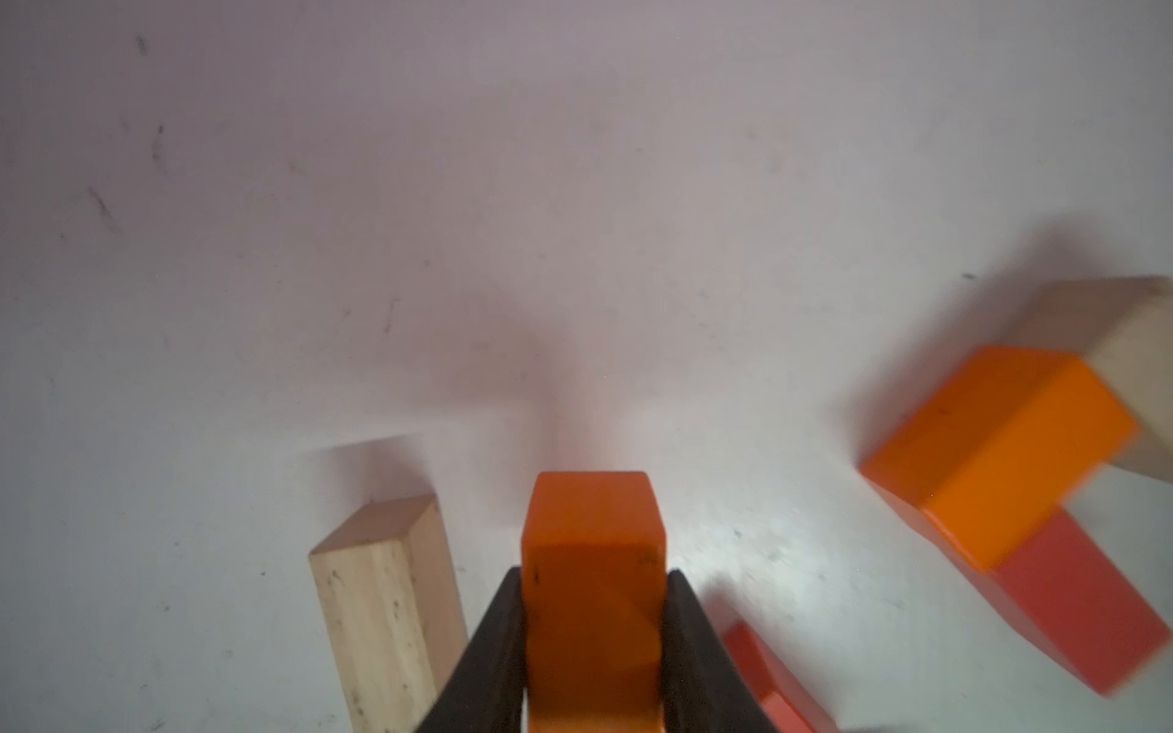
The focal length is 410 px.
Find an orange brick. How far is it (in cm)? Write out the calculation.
Location: (592, 538)
Edge pixels: (525, 602), (663, 602)
Apparent span = 663 - 525 = 138 px
Physical span: about 2.6 cm
Distance = focal length * physical span / apparent span = 410 * 2.6 / 138 = 7.7 cm
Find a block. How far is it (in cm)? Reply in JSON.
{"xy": [385, 578], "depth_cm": 12.1}
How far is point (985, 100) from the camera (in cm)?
13.3
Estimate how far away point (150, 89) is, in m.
0.135
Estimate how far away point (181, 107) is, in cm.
13.6
